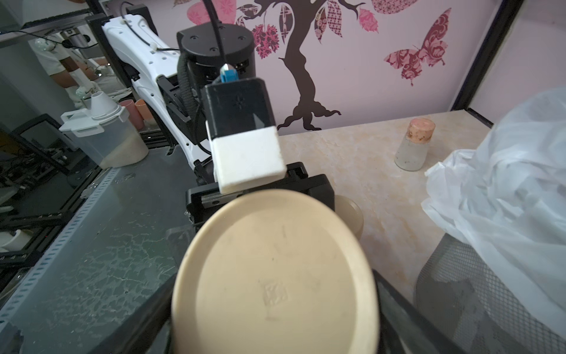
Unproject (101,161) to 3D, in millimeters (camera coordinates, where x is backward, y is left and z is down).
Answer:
(-685, 604, -29)

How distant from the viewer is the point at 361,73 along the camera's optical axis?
62.5cm

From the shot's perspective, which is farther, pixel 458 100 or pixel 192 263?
pixel 458 100

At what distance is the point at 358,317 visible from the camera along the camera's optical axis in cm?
6.9

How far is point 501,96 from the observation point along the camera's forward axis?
559mm

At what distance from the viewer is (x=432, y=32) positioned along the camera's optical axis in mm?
553

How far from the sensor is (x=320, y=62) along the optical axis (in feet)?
1.994

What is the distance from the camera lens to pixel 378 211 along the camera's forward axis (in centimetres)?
44.6

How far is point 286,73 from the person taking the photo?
0.628 metres

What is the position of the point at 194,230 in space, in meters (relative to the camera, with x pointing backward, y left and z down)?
(-0.141, 0.058, 0.040)

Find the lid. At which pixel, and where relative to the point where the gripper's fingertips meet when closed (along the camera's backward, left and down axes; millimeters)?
[272,275], offset (18, 2, -12)

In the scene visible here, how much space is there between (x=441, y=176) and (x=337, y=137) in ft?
1.340

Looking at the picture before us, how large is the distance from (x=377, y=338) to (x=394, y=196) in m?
0.471

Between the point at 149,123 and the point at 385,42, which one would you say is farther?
the point at 149,123

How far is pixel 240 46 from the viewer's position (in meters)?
0.155

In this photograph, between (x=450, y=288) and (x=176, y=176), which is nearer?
(x=450, y=288)

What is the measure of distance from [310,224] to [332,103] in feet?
2.222

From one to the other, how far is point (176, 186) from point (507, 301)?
25.82 inches
